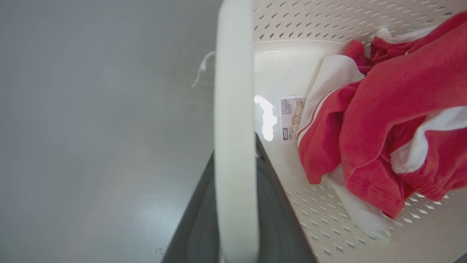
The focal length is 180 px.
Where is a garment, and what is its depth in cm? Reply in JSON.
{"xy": [372, 114], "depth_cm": 13.6}
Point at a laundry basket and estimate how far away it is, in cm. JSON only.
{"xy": [304, 29], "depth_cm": 17.9}
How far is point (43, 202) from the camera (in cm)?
16.4
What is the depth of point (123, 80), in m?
0.176
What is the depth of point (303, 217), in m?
0.177
